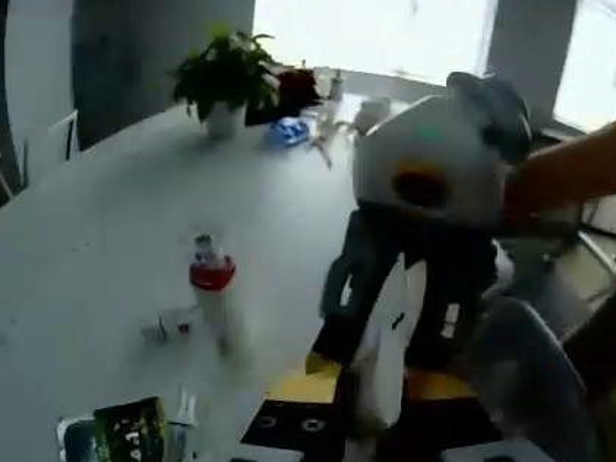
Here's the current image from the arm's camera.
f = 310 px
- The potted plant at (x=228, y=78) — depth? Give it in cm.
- The potted plant at (x=228, y=78) lies at roughly 84.6 centimeters from the camera.
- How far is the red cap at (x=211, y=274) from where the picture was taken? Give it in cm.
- The red cap at (x=211, y=274) appears at a camera distance of 25.9 centimeters.
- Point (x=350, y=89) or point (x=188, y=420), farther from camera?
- Given point (x=350, y=89) and point (x=188, y=420), the farther one from the lens is point (x=350, y=89).
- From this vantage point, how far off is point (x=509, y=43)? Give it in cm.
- From the lens, point (x=509, y=43) is about 147.8 centimeters away.
